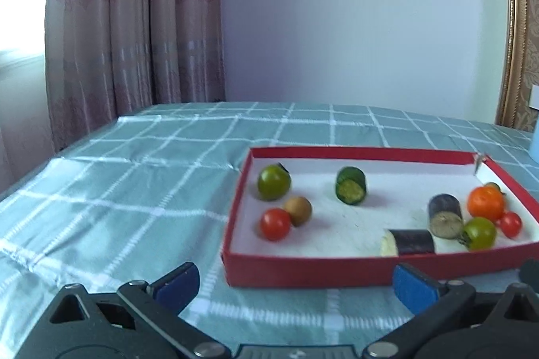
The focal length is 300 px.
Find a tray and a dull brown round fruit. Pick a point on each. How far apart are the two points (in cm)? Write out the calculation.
Tray: at (341, 229), depth ≈ 26.5 cm
Dull brown round fruit: at (299, 208), depth ≈ 25.9 cm
Difference in the image plane ≈ 4.3 cm
Depth difference = 26.5 − 25.9 = 0.6 cm
Total distance = √(difference in the image plane² + depth difference²) = √(4.3² + 0.6²) = 4.3 cm
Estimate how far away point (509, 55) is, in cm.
76.5
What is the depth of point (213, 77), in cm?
130.7
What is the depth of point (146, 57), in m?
0.870
